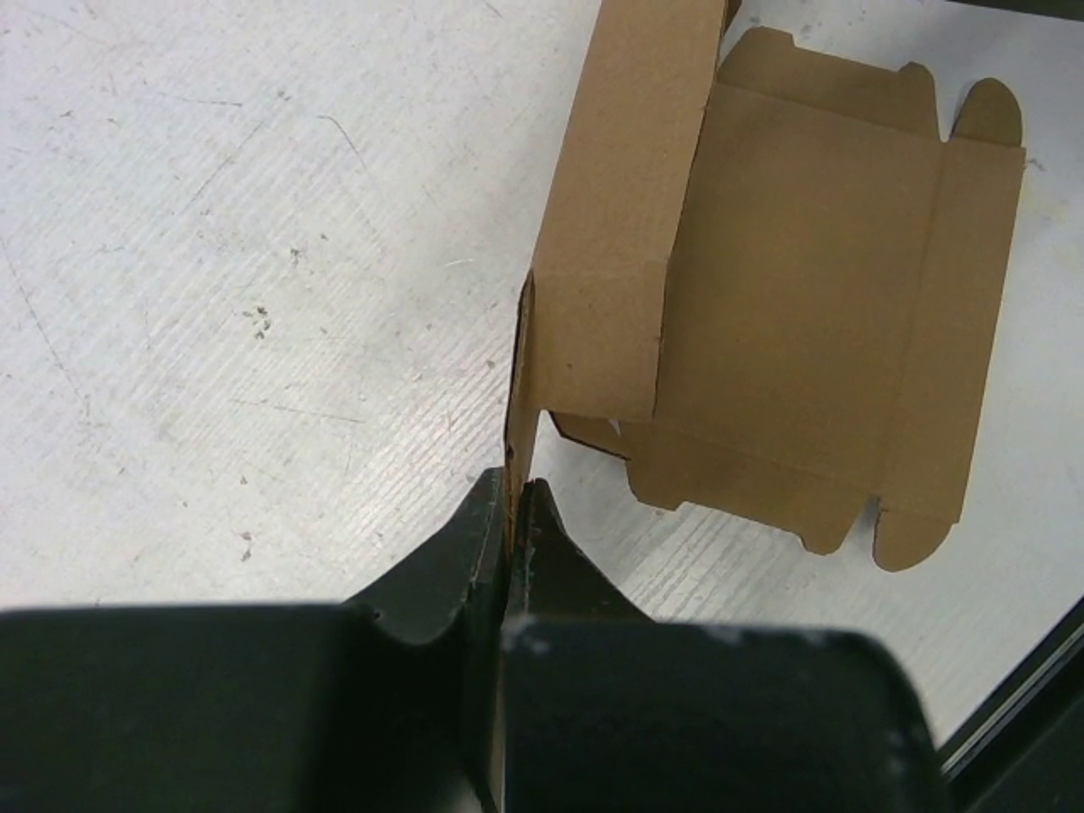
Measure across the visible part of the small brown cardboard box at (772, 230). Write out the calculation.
Physical span: about 15.4 cm
Edges: (722, 508), (805, 52)
Apparent span = sqrt((805 - 722)^2 + (508 - 52)^2) = 463 px
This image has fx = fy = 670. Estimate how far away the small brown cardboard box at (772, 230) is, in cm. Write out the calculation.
Depth = focal length * physical span / apparent span = 670 * 15.4 / 463 = 22.3 cm
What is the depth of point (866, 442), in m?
0.21
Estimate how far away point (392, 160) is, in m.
0.23
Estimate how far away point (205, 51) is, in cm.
23.6
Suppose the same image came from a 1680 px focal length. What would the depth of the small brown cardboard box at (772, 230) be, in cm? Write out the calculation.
Depth = focal length * physical span / apparent span = 1680 * 15.4 / 463 = 55.9 cm
